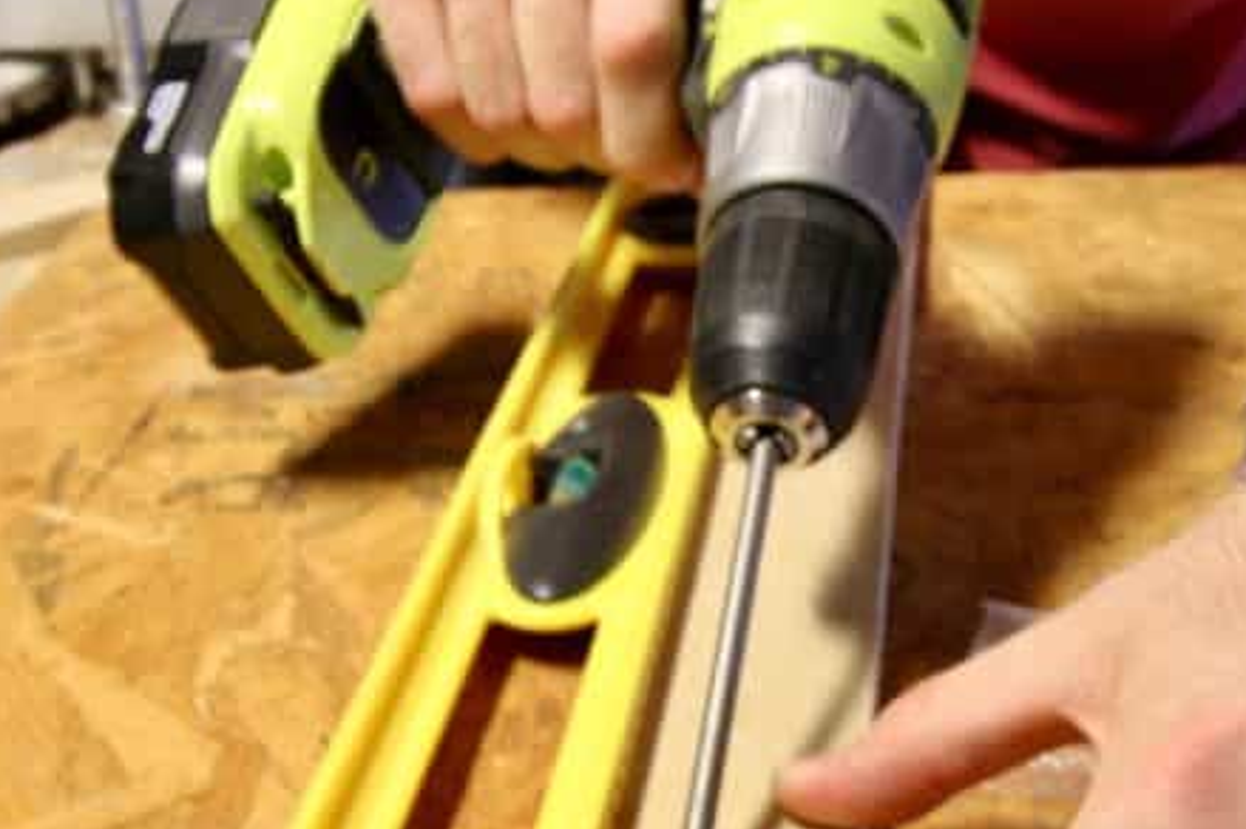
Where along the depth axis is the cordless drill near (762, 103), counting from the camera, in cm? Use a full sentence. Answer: In camera coordinates, the cordless drill near (762, 103) has a depth of 46.2 cm.
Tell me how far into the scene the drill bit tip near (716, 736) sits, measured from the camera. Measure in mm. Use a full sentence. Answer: From the lens, the drill bit tip near (716, 736) is about 409 mm away.
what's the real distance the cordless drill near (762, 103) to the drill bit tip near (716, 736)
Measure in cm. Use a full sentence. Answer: A straight line from the cordless drill near (762, 103) to the drill bit tip near (716, 736) would be 14.6 cm long.
